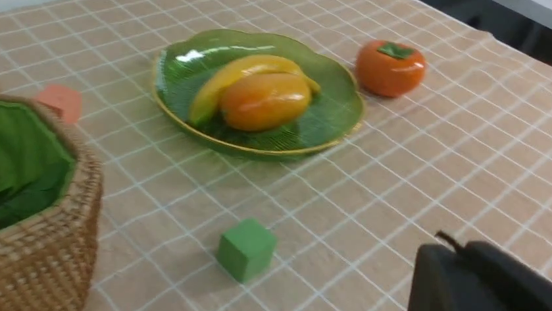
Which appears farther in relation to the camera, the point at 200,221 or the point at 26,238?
the point at 200,221

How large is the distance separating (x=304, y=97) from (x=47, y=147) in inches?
12.75

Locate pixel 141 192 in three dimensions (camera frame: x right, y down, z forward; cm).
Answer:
(-13.1, 3.6, 57.2)

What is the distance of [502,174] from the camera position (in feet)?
2.388

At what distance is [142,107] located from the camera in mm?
681

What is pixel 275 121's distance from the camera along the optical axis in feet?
2.141

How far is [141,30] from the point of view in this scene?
32.41 inches

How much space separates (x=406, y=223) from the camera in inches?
24.72

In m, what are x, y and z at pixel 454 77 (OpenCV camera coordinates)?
(0.260, -0.115, 0.899)

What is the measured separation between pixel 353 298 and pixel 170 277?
6.33 inches

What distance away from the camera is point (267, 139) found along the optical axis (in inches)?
26.17

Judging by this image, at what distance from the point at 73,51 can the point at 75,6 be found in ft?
0.410

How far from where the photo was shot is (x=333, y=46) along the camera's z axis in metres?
0.909

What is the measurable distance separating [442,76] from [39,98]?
57.6cm

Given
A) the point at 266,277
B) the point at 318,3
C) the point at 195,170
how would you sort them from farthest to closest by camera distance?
the point at 318,3 > the point at 195,170 > the point at 266,277

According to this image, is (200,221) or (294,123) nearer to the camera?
(200,221)

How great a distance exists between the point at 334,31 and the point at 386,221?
0.422m

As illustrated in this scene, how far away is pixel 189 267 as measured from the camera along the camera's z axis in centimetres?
51.4

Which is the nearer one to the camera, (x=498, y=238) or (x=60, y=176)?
(x=60, y=176)

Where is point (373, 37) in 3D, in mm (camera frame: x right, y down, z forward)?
(154, -189, 961)

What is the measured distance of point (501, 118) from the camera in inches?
32.71

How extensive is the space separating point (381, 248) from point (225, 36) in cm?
34.0

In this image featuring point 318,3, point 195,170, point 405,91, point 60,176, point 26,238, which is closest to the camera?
point 26,238
